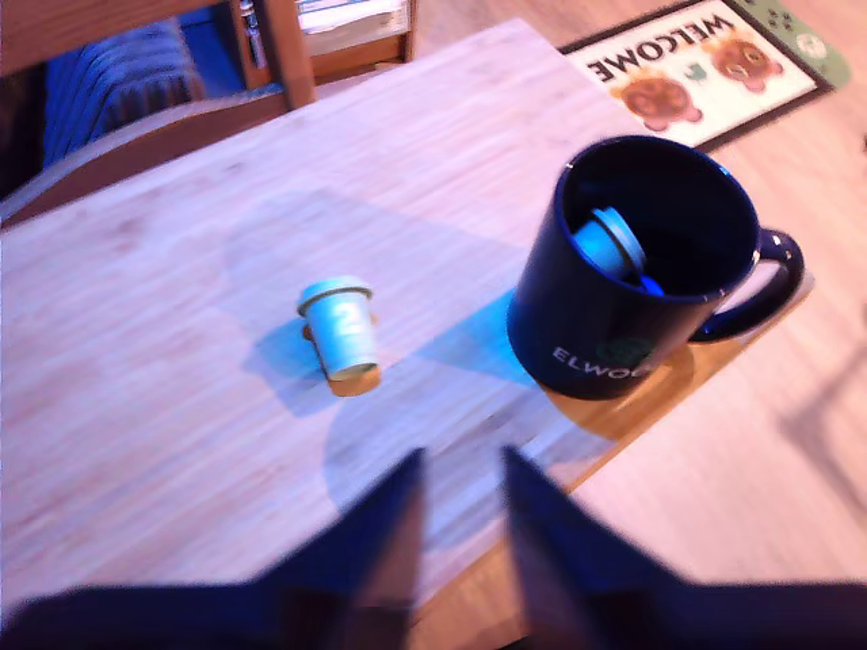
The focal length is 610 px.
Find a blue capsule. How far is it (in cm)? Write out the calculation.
Pixel: (614, 249)
Edges: (588, 220), (639, 272)
Size in the image = sqrt((639 - 588)^2 + (272 - 220)^2) = 73 px
True size ≈ 3.3 cm
Distance from the camera = focal length * true size / size in the image = 610 * 3.3 / 73 = 27.6 cm
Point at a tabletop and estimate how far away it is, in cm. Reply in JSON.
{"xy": [149, 405], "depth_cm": 28.1}
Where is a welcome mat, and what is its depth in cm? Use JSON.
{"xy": [690, 61], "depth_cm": 154.3}
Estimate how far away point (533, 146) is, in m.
0.381
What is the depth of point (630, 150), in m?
0.262
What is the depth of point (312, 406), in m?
0.288
